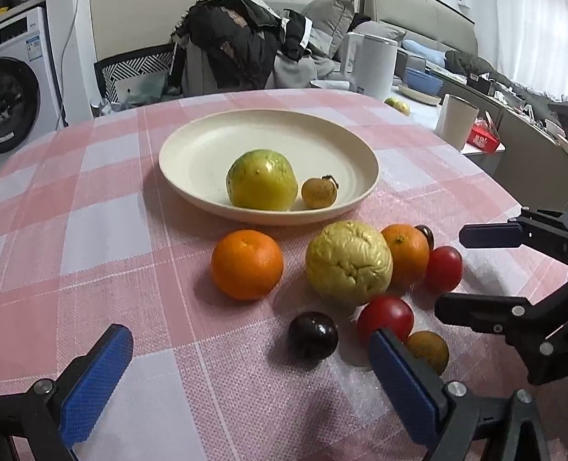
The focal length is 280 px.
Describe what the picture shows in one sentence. Black gripper fingers with blue pads reach over a pink and white checked tablecloth with colourful round fruits on it and a cream dish holding two more, in a cluttered room.
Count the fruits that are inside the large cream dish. Two
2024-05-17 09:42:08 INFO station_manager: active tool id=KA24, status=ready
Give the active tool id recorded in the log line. KA24
So how much further back is the cup @ (458, 121) than the yellow-green fruit @ (261, 179), then? (Unit: cm) 43.5 centimetres
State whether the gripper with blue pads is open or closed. Open
